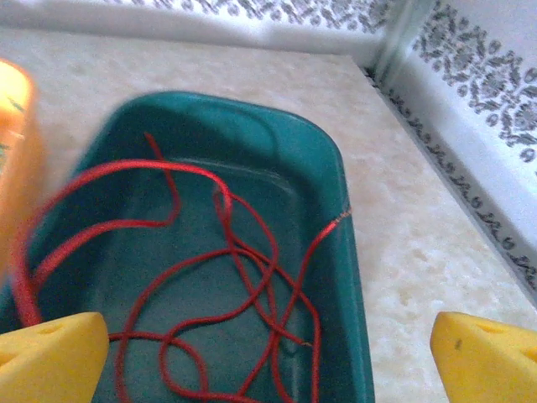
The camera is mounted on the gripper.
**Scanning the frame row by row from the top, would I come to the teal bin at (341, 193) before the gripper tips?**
yes

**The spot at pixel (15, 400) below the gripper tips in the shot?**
yes

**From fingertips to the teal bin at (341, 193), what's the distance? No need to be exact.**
about 135 millimetres

